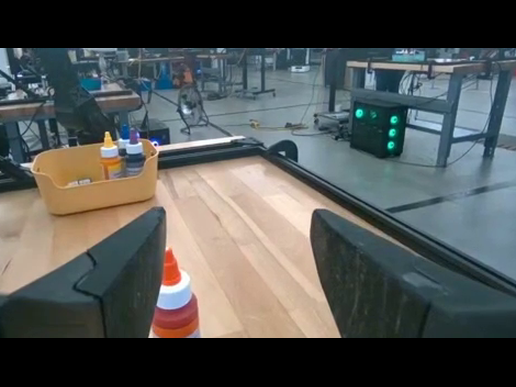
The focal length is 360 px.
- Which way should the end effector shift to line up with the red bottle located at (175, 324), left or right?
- Left
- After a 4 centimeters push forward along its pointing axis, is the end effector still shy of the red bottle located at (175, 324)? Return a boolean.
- True
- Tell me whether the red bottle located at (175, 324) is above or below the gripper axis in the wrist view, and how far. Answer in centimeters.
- Down: 12.8 centimeters
